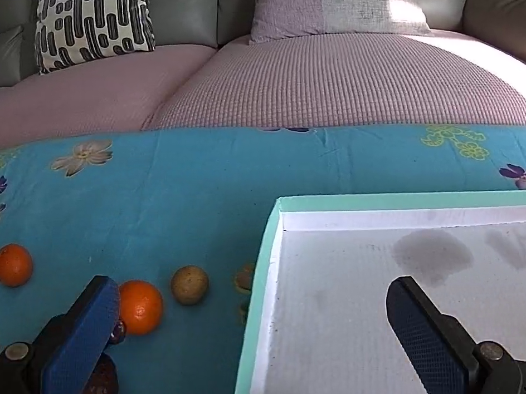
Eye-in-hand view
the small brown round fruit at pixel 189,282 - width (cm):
2.5
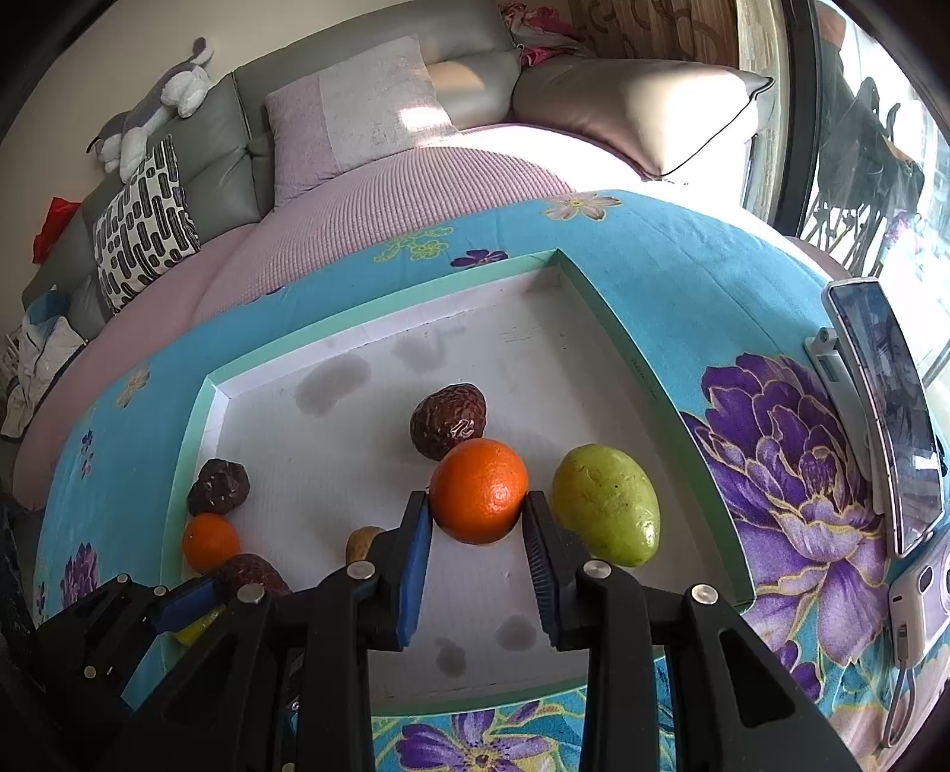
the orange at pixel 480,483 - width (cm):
2.9
